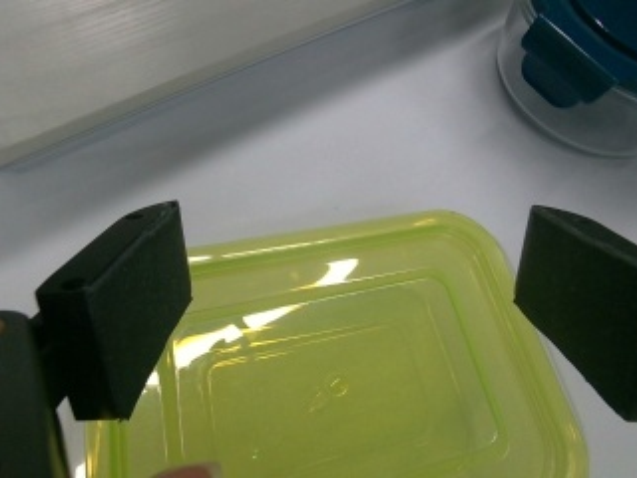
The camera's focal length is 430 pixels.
Which is the closer of the two, pixel (522, 138) or pixel (337, 369)?
pixel (337, 369)
From the camera's point of view, is the translucent yellow-green lidded box seen at (341, 367) more than 100 millimeters away? Answer yes or no.
yes
what is distance of pixel (343, 363) to the camera
Measure in millimeters.
188
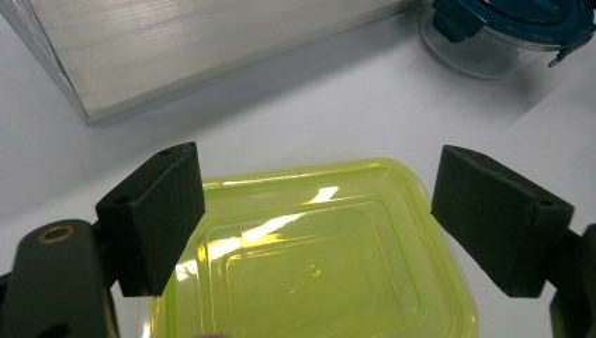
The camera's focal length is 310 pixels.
Which is the closer of the two, the lid seen at (309, 259) or pixel (371, 44)?
lid seen at (309, 259)
From the camera's point of view, is pixel (194, 269) more than 100 millimeters away? Answer yes or no.
yes
what is distance of pixel (495, 116) to the camera
Measure in millimeters.
293
